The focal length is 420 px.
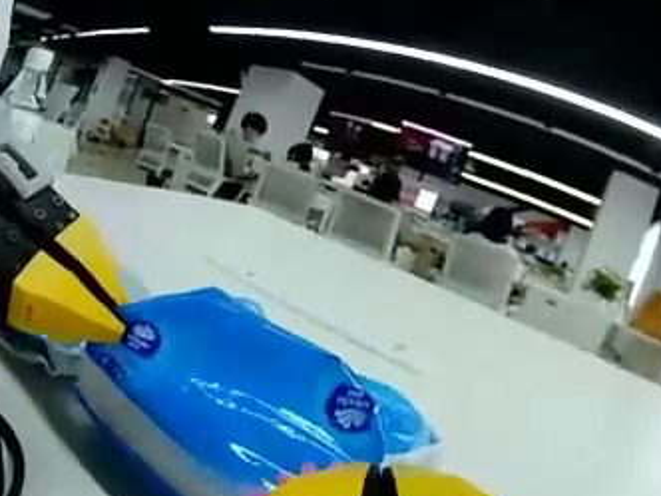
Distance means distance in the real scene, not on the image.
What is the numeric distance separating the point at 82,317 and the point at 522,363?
1.832ft

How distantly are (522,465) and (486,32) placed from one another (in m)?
3.897

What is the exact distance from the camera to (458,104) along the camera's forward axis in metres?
4.719

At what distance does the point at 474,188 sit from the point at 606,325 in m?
2.439

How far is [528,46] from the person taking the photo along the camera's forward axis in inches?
125.63

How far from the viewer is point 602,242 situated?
4378 millimetres

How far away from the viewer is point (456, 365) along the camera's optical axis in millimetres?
444

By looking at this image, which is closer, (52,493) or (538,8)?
(52,493)

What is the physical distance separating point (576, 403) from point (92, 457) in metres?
0.507

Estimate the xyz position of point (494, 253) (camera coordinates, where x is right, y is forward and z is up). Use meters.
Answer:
(1.074, 2.643, -0.030)

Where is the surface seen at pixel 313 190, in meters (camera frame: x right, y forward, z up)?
(-0.131, 3.254, 0.444)

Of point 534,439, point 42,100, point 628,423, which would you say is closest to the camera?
point 534,439

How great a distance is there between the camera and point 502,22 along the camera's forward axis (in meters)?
3.044

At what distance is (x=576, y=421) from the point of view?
37.1cm

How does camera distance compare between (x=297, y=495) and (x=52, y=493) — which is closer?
(x=297, y=495)

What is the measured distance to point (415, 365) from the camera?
0.398 meters

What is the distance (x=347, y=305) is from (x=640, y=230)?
5.281 metres

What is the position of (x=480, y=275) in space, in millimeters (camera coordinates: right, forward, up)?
(995, 2693, -179)

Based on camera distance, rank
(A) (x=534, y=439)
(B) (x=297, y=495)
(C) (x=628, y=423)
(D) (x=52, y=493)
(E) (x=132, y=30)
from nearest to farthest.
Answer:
(B) (x=297, y=495), (D) (x=52, y=493), (A) (x=534, y=439), (C) (x=628, y=423), (E) (x=132, y=30)

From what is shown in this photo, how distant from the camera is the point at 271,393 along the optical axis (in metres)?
0.154

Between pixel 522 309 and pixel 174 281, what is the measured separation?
3.012 metres

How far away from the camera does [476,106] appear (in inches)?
183.69

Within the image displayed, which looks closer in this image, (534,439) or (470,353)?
(534,439)
